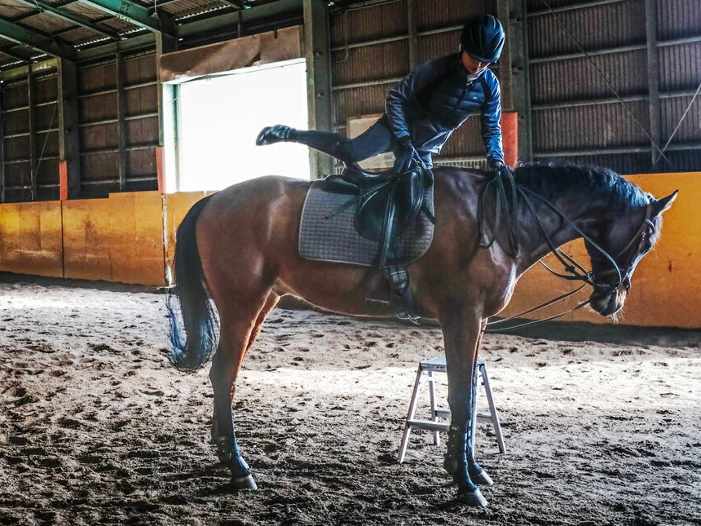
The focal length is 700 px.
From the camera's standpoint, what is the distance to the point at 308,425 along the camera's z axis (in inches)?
178

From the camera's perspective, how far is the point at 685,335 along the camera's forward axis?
7.55 meters

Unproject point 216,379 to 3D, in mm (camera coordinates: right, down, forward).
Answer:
(-701, 610, 3700)

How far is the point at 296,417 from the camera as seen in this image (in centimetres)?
472

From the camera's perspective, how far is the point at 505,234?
3.43m

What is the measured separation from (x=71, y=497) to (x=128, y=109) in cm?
1381

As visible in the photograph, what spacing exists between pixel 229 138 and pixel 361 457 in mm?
11221

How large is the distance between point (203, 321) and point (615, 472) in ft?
7.63

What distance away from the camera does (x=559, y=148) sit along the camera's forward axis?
33.6 ft

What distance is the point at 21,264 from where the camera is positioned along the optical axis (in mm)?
16057

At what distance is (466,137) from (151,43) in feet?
25.7

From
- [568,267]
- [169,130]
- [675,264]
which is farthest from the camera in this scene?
[169,130]

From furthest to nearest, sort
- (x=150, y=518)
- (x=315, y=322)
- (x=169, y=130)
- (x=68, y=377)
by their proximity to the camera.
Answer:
(x=169, y=130), (x=315, y=322), (x=68, y=377), (x=150, y=518)

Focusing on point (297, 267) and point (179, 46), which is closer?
point (297, 267)

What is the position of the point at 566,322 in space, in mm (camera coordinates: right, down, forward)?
(2607, 720, 8469)

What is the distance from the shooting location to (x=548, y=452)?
153 inches

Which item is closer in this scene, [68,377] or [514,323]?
[68,377]

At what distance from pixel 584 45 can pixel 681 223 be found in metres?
3.41

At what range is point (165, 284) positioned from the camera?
1292 centimetres

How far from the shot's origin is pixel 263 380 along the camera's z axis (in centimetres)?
593

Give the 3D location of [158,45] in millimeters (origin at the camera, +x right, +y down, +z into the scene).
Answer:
(-3961, -4493, 14651)

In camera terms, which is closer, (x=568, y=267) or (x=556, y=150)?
(x=568, y=267)

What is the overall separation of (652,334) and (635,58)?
159 inches
